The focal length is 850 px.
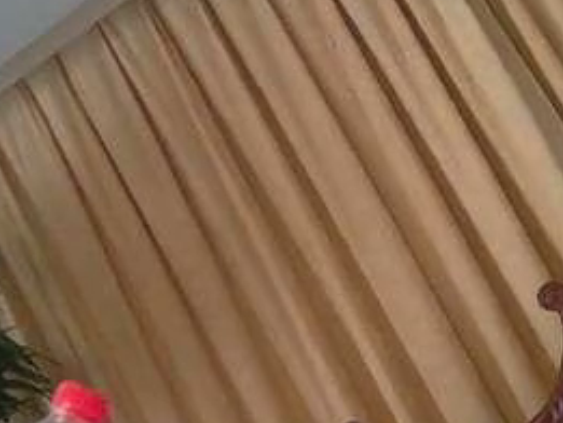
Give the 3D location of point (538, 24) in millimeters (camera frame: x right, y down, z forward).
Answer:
(687, -497, 2304)

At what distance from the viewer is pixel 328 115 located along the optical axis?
246.6 cm

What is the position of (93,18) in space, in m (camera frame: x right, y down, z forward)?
(-0.580, -0.593, 2.666)

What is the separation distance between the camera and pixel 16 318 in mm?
2765

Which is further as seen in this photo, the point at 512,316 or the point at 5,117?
the point at 5,117

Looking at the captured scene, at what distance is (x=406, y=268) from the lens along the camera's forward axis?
237.5 centimetres

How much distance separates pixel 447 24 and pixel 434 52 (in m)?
0.08

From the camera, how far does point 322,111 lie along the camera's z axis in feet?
8.11

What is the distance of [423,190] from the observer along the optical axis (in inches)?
93.18

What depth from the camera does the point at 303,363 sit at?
2.47 metres

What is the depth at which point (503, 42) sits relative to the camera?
90.71 inches

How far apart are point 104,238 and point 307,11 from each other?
0.94 m

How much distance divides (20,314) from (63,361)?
0.22 meters

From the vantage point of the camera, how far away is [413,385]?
7.764 feet

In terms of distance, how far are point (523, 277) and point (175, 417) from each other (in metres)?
1.14

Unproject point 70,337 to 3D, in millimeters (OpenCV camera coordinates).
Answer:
(-685, 412, 2716)

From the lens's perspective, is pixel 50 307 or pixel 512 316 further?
pixel 50 307

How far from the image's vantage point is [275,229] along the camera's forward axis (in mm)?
2510

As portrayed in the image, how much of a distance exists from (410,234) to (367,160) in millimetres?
243

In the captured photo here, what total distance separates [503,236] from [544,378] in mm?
397
